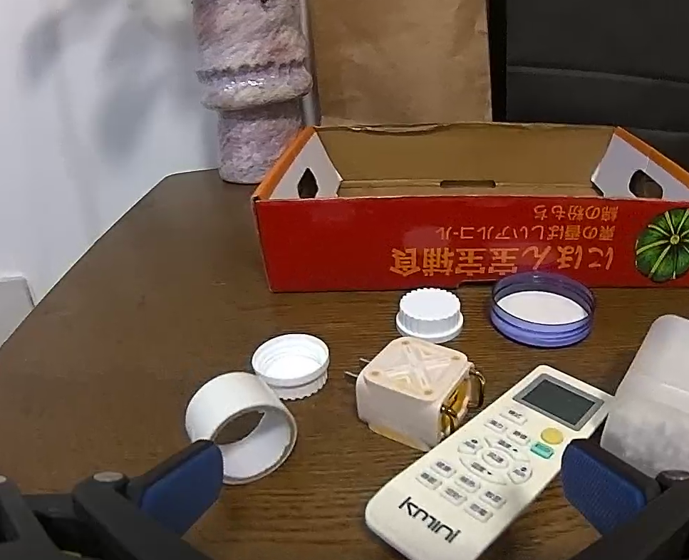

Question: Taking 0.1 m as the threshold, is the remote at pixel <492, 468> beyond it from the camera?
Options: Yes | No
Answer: Yes

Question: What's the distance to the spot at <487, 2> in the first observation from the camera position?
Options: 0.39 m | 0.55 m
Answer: 0.55 m

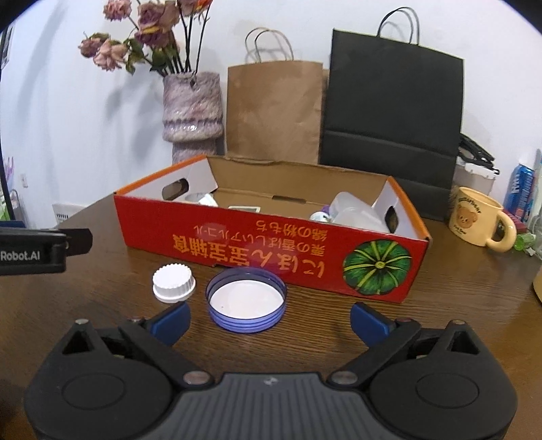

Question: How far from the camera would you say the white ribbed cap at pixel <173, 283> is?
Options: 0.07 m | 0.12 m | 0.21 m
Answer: 0.21 m

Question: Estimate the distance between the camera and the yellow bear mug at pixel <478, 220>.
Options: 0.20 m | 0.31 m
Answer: 0.31 m

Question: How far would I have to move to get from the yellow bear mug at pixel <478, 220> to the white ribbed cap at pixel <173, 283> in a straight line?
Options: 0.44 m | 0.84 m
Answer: 0.44 m

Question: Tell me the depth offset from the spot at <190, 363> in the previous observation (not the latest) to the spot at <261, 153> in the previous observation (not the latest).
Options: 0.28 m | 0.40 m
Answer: 0.28 m

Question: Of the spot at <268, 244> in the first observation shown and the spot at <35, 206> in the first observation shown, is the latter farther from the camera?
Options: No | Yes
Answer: Yes

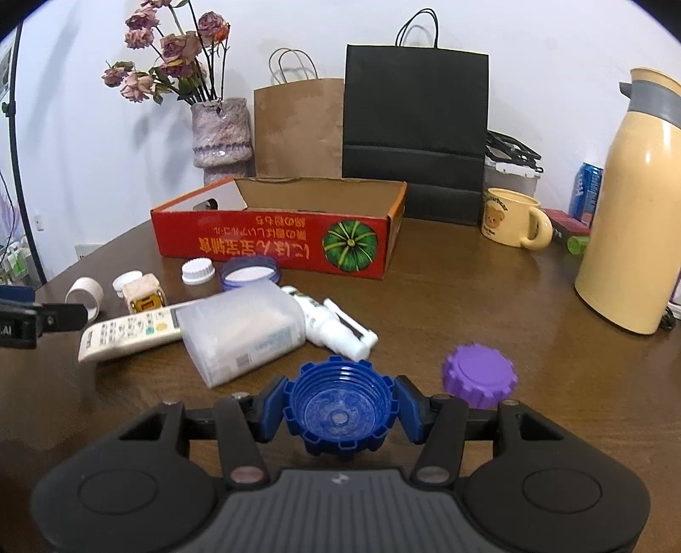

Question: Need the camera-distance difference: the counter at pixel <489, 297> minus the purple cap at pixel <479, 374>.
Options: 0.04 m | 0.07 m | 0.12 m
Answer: 0.12 m

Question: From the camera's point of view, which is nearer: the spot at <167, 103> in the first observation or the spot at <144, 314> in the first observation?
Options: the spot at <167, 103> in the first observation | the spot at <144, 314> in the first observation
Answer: the spot at <144, 314> in the first observation

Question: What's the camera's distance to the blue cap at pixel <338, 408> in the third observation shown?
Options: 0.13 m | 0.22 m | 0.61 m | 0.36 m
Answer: 0.13 m

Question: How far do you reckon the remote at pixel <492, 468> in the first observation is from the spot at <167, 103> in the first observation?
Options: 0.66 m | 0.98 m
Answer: 0.66 m

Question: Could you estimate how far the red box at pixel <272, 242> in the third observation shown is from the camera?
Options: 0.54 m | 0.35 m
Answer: 0.35 m

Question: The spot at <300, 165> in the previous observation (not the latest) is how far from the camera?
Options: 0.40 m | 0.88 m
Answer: 0.40 m

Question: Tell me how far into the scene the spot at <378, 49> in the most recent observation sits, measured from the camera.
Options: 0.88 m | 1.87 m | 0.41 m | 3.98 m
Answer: 0.41 m

